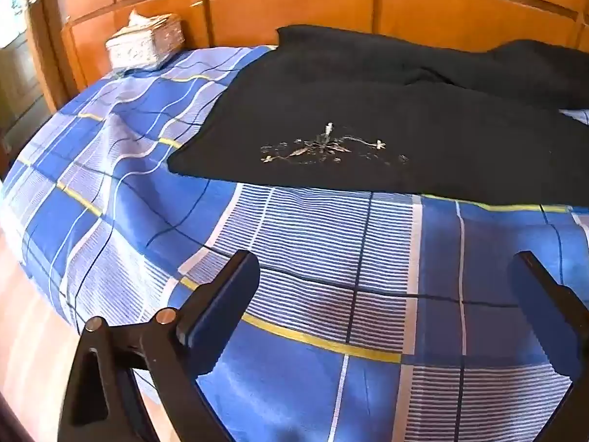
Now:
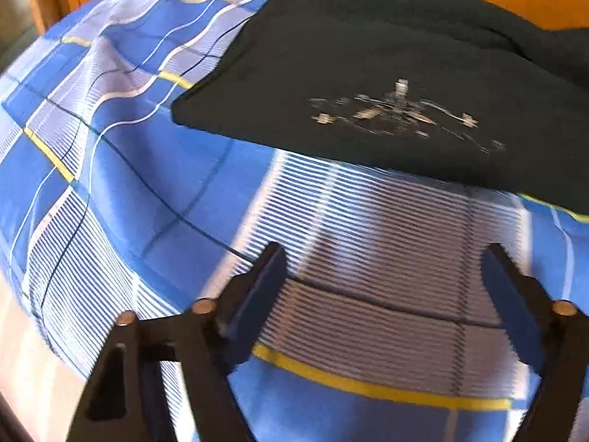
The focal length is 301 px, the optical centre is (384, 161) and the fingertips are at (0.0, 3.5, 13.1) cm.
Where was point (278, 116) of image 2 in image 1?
[239, 161]
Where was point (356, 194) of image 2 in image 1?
[286, 206]
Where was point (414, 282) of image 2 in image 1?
[321, 260]
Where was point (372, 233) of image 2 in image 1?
[294, 230]
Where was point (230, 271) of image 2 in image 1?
[203, 257]
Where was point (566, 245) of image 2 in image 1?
[461, 229]
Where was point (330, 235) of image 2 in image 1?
[267, 233]
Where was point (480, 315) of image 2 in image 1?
[371, 284]
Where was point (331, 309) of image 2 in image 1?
[263, 278]
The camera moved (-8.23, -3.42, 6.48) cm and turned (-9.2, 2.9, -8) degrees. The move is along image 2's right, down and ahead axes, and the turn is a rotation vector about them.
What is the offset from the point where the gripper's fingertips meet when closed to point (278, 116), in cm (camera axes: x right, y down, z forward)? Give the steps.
Same point in image 1: (239, 161)
Lens distortion: too large to triangulate
Depth ≈ 20.8 cm
Right of the camera ≈ -7.7 cm
Down from the camera ≈ -3.3 cm
From the fingertips = (right, down, depth) − fingertips = (-7.7, -3.3, 20.8) − (0.0, 3.5, 13.1) = (-7.7, -6.8, 7.7) cm
Would closing now pinch that exact spot? no
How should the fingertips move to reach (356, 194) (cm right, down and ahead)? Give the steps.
Same point in image 1: (286, 206)
Lens distortion: too large to triangulate
Depth ≈ 18.5 cm
Right of the camera = (x − centre x) × depth / focal length = (356 − 384) × 18.5 / 301 = -1.7 cm
Down from the camera = (y − centre y) × depth / focal length = (194 − 161) × 18.5 / 301 = 2.0 cm
From the fingertips = (right, down, depth) − fingertips = (-1.7, 2.0, 18.5) − (0.0, 3.5, 13.1) = (-1.7, -1.5, 5.4) cm
Would closing now pinch that exact spot? no
